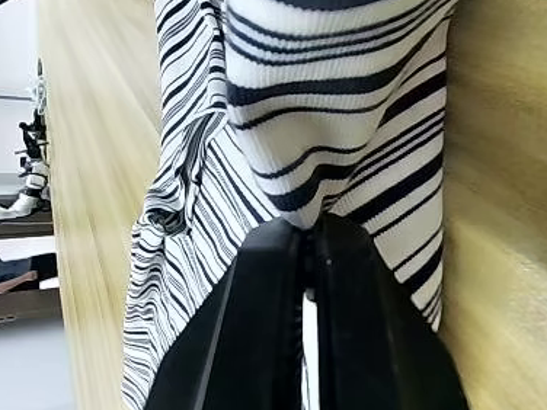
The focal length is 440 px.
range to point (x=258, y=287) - 7.0cm
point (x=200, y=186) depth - 24.6cm
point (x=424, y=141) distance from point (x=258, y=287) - 5.9cm
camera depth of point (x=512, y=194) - 9.2cm
